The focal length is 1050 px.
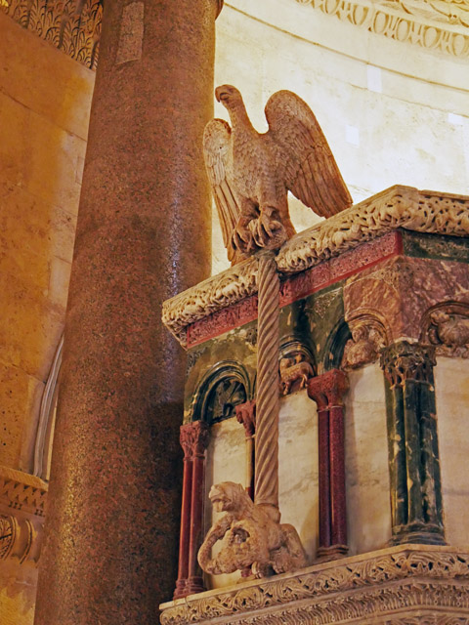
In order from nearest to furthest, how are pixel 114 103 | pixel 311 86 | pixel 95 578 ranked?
pixel 95 578
pixel 114 103
pixel 311 86

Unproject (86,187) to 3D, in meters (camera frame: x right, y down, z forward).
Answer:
(-0.79, -0.67, 5.55)

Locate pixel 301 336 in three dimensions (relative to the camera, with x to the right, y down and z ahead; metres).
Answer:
(0.26, 0.09, 4.04)

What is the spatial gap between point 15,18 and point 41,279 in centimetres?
176

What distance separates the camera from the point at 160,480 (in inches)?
186

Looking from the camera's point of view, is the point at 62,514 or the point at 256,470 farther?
the point at 62,514

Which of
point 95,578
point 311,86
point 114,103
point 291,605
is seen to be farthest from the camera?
point 311,86

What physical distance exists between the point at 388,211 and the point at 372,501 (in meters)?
1.02

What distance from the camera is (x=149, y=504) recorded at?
465 centimetres

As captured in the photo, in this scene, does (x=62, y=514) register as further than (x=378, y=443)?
Yes

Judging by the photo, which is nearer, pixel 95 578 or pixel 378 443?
pixel 378 443

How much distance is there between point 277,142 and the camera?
453 centimetres

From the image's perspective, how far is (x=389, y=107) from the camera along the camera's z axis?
823 centimetres

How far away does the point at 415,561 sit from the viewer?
3.15 metres

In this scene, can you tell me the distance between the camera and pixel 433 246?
377 centimetres

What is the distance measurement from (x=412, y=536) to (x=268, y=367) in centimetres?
90

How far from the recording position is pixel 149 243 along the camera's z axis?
17.1ft

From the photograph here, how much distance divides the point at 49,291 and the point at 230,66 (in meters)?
2.26

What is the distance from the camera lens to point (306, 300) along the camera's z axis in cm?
409

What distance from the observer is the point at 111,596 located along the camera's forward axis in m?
4.42

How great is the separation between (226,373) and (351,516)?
3.34 ft

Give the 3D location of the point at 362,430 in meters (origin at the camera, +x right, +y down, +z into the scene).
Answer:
(0.45, 0.41, 3.67)

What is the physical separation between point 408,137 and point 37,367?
11.8 ft
